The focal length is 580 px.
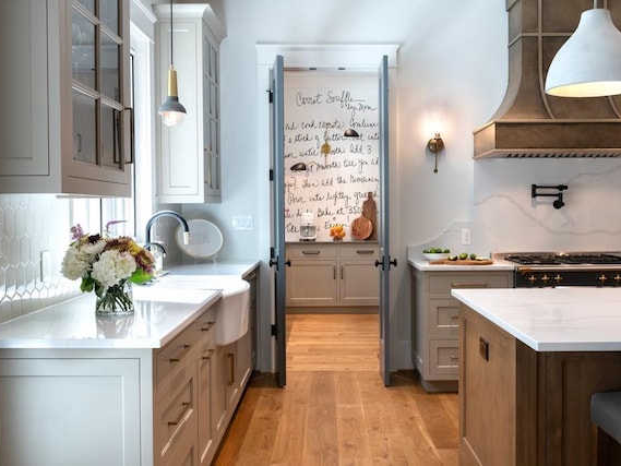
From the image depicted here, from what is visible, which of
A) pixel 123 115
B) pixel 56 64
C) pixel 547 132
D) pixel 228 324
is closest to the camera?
pixel 56 64

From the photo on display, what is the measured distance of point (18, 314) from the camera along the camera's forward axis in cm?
202

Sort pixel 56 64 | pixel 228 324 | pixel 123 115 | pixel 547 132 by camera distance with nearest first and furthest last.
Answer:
pixel 56 64
pixel 123 115
pixel 228 324
pixel 547 132

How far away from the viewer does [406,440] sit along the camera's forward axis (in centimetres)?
303

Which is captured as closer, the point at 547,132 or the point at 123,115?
the point at 123,115

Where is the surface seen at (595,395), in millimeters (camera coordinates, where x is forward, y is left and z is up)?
(1747, -865, -494)

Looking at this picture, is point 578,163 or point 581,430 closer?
point 581,430

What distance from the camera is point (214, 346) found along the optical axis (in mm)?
2637

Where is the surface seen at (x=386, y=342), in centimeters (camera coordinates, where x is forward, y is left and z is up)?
(392, -52, -74)

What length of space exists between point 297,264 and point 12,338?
15.6 ft

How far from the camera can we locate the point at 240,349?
11.4 ft

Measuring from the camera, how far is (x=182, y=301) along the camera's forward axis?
92.7 inches

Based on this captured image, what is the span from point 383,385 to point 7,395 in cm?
270

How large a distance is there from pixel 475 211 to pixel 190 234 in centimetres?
206

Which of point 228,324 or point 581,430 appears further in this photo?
point 228,324

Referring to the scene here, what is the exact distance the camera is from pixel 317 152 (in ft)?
22.4

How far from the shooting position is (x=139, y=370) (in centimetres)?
169

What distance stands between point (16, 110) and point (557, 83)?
5.82 feet

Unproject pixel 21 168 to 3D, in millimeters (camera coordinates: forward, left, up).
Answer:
(1694, 829, 185)

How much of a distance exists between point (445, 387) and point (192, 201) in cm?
205

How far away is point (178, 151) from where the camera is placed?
3.65 m

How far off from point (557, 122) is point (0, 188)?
130 inches

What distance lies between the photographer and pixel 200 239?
395 centimetres
